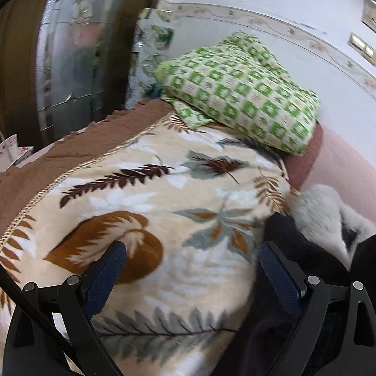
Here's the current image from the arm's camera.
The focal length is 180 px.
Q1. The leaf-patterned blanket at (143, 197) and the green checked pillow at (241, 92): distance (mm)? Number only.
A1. 373

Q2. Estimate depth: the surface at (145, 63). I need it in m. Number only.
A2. 0.649

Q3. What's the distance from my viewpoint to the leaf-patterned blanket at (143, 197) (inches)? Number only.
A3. 11.7

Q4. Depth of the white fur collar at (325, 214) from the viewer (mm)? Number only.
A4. 286

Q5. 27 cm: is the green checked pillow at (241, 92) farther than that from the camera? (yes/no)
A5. yes

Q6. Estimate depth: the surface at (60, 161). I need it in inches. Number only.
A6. 11.3

